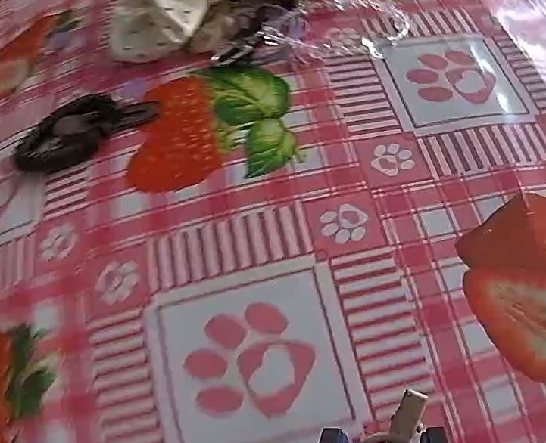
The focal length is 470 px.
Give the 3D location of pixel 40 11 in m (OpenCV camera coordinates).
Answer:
(-0.190, -0.172, 0.311)

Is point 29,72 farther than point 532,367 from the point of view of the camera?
Yes

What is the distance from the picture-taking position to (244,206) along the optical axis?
19.7 cm

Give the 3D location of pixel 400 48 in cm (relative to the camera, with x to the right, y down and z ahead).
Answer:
(6.5, -9.9, 24.1)

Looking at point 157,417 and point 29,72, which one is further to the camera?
point 29,72

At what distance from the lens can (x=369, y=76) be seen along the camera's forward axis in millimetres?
231

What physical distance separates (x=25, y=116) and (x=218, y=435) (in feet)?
0.701

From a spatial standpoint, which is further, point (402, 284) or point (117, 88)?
point (117, 88)

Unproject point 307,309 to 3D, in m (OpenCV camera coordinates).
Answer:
(0.013, 0.033, 0.172)

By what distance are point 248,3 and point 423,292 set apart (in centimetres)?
19.0

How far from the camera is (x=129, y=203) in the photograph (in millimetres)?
204

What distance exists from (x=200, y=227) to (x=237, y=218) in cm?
1.6

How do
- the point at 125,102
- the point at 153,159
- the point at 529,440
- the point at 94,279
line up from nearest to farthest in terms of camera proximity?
the point at 529,440 < the point at 94,279 < the point at 153,159 < the point at 125,102

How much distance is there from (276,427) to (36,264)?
0.427 feet

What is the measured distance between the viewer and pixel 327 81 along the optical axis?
230mm

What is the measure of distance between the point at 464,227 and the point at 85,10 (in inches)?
11.62

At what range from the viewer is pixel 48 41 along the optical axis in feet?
0.934

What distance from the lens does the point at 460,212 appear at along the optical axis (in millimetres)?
186

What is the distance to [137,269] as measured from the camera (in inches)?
7.39

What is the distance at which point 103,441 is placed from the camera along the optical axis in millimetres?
155

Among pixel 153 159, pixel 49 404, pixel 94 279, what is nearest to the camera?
pixel 49 404

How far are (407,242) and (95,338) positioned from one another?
13.1 cm

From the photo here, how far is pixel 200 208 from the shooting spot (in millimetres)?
199
